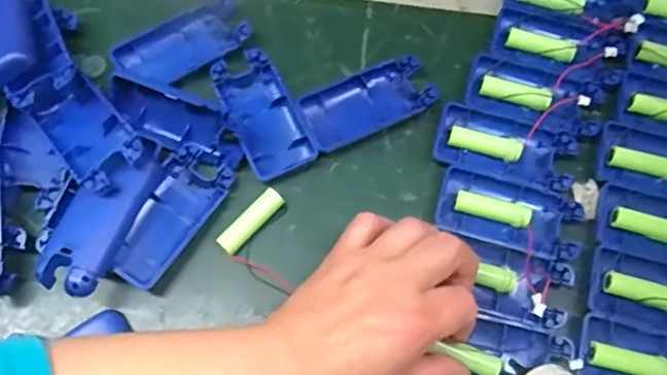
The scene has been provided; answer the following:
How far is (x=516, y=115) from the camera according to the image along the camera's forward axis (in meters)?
0.408

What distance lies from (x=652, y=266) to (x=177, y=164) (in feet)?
1.046

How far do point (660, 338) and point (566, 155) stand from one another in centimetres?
13.1

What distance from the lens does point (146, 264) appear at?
1.165 ft

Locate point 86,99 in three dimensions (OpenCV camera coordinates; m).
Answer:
(-0.167, -0.060, 0.389)

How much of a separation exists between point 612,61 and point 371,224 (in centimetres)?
23.6

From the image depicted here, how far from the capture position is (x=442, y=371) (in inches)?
12.76

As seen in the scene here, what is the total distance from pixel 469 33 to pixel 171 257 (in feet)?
0.902

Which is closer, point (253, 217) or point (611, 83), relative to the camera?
point (253, 217)

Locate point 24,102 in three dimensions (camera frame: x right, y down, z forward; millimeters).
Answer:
(-197, -54, 367)

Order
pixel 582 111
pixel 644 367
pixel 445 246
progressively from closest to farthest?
pixel 445 246, pixel 644 367, pixel 582 111

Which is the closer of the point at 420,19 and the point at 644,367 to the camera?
the point at 644,367

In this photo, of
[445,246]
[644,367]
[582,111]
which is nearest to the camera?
[445,246]

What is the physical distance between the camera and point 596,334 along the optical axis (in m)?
0.358

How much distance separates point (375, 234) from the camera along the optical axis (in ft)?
1.074

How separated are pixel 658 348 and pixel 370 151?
0.729 ft

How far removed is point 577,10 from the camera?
0.437 m

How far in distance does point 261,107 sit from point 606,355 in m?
0.278

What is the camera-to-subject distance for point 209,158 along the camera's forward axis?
0.395 m

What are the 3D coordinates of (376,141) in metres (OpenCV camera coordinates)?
(0.030, -0.033, 0.409)

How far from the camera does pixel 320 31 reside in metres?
0.437

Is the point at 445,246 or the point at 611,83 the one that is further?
the point at 611,83

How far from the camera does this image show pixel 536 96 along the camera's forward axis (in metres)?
0.408
